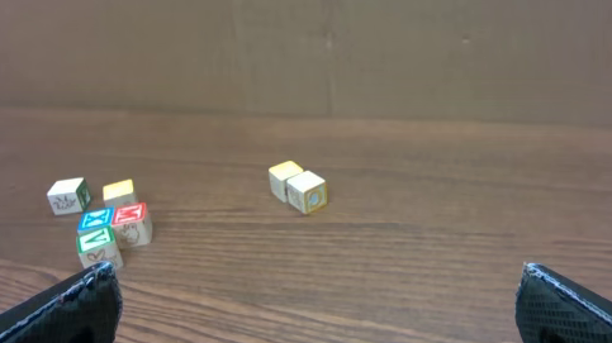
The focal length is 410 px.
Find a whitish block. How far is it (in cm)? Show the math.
Location: (281, 172)
Endpoints: (273, 192), (290, 161)
Apparent span = √((290 − 273)² + (192 − 161)²) = 35 px
Physical span ≈ 3.9 cm
Distance = focal length × physical span ÷ apparent span = 410 × 3.9 ÷ 35 = 45.7 cm
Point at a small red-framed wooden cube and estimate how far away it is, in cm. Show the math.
Location: (132, 225)
Endpoints: (127, 205), (135, 246)
Apparent span = √((135 − 127)² + (246 − 205)²) = 42 px
Physical span ≈ 4.1 cm
Distance = focal length × physical span ÷ apparent span = 410 × 4.1 ÷ 42 = 40.0 cm
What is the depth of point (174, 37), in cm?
68.2
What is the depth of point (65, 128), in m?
0.705
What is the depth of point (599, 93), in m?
0.545
